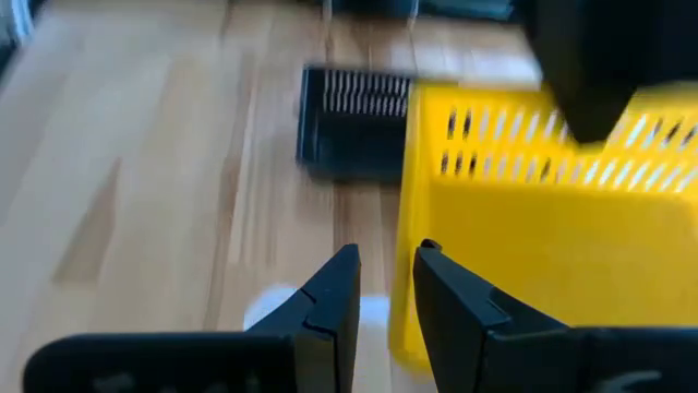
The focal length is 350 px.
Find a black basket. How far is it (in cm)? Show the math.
Pixel: (352, 121)
Endpoints: (347, 179), (359, 70)
Span in the image = √((359 - 347)² + (179 - 70)²) = 110 px
Actual span ≈ 10.9 cm
Depth = focal length · actual span / span in the image = 350 · 10.9 / 110 = 34.7 cm
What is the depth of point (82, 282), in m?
0.265
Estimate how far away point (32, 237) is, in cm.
27.4
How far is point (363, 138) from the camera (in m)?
0.359
